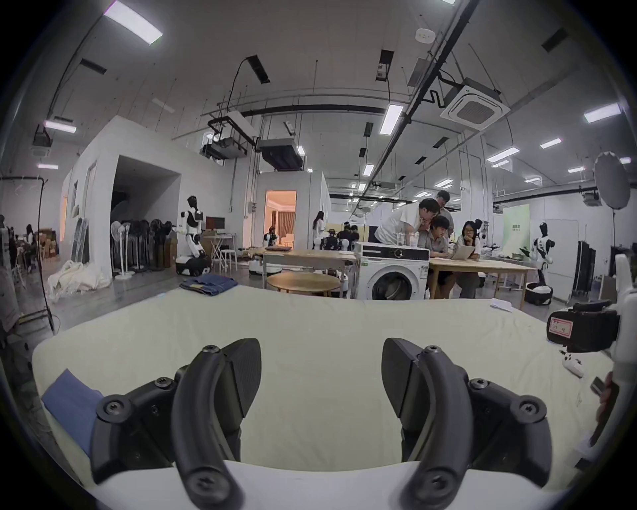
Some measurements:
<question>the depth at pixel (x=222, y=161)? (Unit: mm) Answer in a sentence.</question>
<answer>Pixel (x=222, y=161) lies at roughly 5516 mm from the camera.</answer>
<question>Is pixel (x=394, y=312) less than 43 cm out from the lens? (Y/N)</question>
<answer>N.</answer>
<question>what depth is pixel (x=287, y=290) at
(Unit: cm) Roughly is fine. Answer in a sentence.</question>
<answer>The estimated depth of pixel (x=287, y=290) from the camera is 158 cm.</answer>
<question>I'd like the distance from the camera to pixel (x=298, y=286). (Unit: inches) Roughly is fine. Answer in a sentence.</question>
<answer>In this image, the depth of pixel (x=298, y=286) is roughly 65 in.</answer>
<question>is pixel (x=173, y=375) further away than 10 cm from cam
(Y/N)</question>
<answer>Y.</answer>
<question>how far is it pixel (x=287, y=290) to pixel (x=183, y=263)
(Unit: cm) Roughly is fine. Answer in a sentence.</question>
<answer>Taking depth into account, pixel (x=287, y=290) and pixel (x=183, y=263) are 266 cm apart.</answer>
